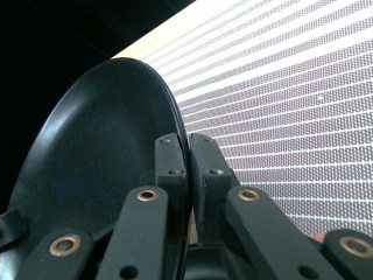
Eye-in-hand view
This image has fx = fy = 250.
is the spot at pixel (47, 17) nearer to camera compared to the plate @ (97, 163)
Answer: no
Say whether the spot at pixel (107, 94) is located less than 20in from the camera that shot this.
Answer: yes
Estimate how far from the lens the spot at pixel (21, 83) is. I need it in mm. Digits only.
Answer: 1088
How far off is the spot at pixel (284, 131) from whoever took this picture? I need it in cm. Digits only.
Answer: 22.6
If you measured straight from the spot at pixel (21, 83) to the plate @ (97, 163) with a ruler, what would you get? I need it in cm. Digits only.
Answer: 116.2
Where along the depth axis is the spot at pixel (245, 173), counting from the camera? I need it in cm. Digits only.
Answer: 23.5
